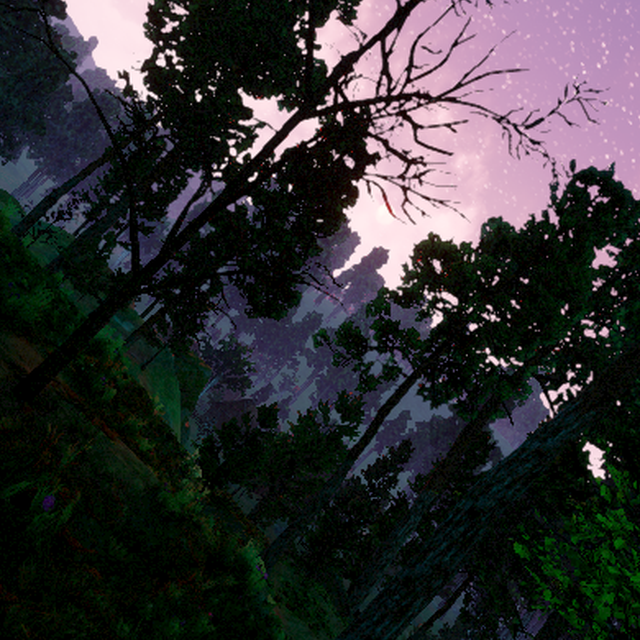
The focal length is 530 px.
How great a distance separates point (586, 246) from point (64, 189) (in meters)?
38.5

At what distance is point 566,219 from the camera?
74.1 feet

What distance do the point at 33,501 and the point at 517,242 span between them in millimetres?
23662

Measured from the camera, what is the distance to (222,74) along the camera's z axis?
42.9 m

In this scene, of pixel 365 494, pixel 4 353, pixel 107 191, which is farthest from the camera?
pixel 365 494

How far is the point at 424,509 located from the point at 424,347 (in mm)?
21031

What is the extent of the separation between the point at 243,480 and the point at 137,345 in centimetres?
3215

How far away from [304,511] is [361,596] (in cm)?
2319

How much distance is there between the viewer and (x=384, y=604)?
11.6m

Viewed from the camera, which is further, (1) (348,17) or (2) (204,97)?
(1) (348,17)

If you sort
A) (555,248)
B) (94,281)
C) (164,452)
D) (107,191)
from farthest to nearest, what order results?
(107,191), (94,281), (555,248), (164,452)

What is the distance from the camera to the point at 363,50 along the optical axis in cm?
483

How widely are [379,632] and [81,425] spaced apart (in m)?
9.32

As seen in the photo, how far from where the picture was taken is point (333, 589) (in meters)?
38.0

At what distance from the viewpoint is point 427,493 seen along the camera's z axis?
42.0m

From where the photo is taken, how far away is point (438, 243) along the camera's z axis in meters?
21.3

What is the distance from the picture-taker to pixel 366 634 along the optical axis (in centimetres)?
1144

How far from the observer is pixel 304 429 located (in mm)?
49665

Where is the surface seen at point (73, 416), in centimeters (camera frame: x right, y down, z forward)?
(-239, 94, 530)

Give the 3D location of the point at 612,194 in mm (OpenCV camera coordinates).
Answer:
(13964, -5956, 24099)

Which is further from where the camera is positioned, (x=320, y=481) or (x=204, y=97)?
(x=320, y=481)

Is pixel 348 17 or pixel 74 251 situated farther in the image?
pixel 348 17

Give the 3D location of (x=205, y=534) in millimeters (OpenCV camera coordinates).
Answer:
(-1307, 2503, 6177)
